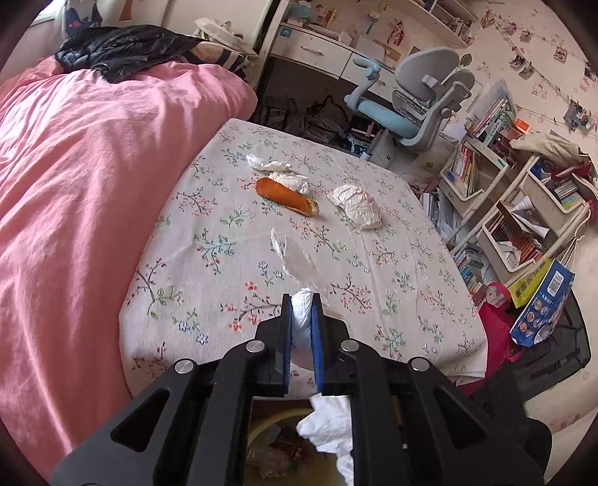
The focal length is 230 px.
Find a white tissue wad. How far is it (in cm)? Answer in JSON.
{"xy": [300, 325], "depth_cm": 10.5}
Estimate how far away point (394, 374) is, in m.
0.064
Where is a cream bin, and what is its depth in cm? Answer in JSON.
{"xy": [262, 423], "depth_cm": 25.8}
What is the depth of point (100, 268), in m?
0.138
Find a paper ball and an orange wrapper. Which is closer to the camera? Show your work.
Paper ball: pixel (358, 206), depth ≈ 34.3 cm
Orange wrapper: pixel (286, 196), depth ≈ 30.6 cm
Compare the depths: 30.6 < 34.3
Closer to the camera: orange wrapper
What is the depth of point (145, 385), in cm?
13.9
